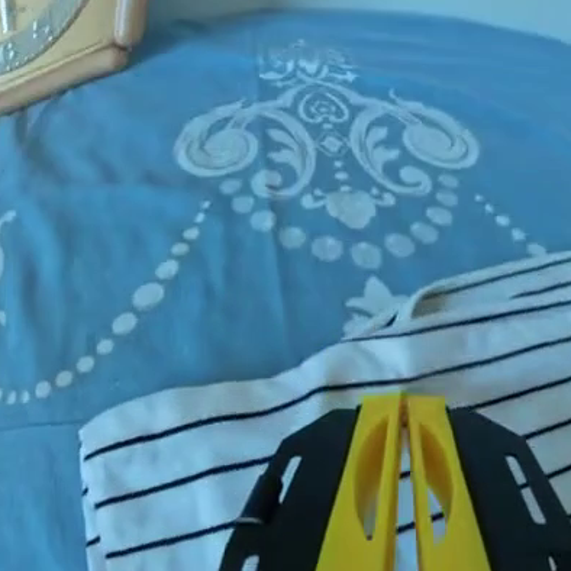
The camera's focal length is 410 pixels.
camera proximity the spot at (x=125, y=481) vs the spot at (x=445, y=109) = spot at (x=125, y=481)
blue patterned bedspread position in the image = (x=65, y=284)
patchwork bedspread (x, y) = not in frame
